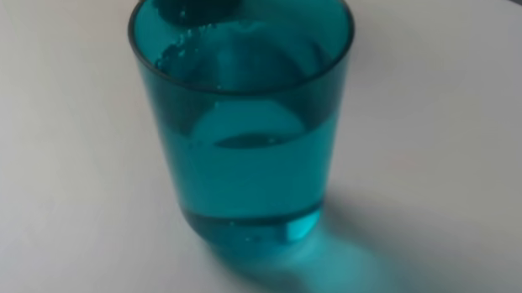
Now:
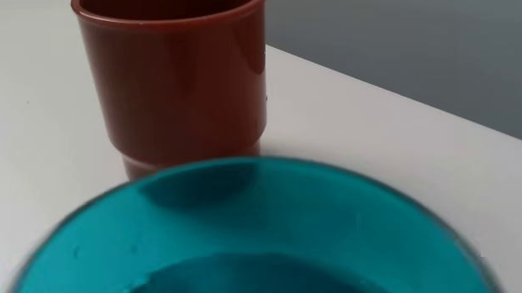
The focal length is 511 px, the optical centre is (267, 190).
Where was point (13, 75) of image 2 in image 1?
out of view
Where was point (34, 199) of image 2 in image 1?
[70, 17]
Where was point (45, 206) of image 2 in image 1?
[80, 22]
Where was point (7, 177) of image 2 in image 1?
[44, 1]
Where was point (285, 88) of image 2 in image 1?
out of view
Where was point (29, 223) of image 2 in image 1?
[71, 35]
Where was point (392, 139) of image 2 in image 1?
out of view
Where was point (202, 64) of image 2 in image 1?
out of view
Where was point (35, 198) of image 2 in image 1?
[71, 17]
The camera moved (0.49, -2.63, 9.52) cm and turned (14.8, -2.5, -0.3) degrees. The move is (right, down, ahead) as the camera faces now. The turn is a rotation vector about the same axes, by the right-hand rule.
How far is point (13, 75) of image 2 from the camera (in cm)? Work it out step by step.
Match in image 1: out of view, so can't triangulate
Estimated depth ≈ 35.9 cm
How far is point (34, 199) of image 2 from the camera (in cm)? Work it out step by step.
Match in image 1: (70, 17)
Lens distortion: small
With the camera's turn undone = (70, 17) rotated by (-14.8, 2.5, 0.3) degrees = (105, 156)
Disparity in x = 105 - 34 = 71 px
Pixels from centre = 105 - 267 = -162 px
Depth = (focal length * move right - pixels from centre * move ahead) / disparity = (511 * 0.49 - (-162) * 9.52) / 71 = (250.39 - (-1542.24)) / 71 = 1792.63 / 71 = 25.2 cm
